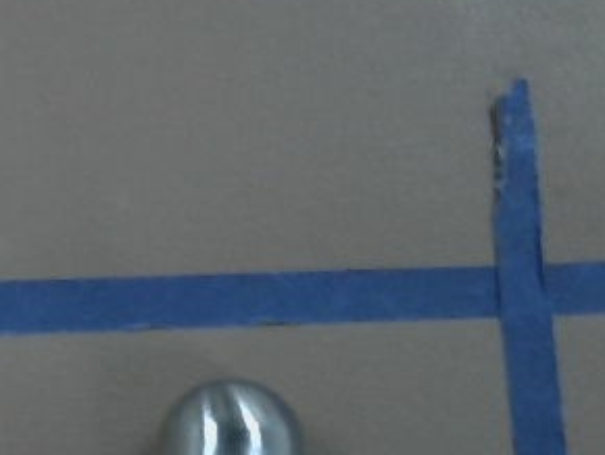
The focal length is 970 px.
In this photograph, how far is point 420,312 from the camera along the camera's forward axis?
7.16 inches

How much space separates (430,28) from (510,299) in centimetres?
5.5

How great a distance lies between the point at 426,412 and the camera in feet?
0.58

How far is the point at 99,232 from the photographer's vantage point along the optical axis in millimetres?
174

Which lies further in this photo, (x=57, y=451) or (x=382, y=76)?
(x=382, y=76)

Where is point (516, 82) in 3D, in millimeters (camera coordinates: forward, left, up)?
(196, -41, 28)

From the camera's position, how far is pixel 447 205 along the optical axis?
0.19 m

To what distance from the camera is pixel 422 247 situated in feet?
0.61

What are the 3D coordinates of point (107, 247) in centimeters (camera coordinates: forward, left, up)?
(17.3, 3.5, -0.4)

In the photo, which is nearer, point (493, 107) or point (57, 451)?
point (57, 451)

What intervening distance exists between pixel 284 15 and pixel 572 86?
58mm

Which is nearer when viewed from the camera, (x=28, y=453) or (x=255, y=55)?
(x=28, y=453)

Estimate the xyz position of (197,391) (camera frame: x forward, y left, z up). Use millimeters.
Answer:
(168, 18, -29)

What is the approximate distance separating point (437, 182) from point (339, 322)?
0.108 ft

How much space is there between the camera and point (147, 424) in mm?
168

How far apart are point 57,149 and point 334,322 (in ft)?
0.20

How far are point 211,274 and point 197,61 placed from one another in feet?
0.13

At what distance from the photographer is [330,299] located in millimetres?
179

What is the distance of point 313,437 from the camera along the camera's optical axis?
17.3 cm

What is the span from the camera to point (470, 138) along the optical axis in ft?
0.63

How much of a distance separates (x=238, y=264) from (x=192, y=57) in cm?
4.1
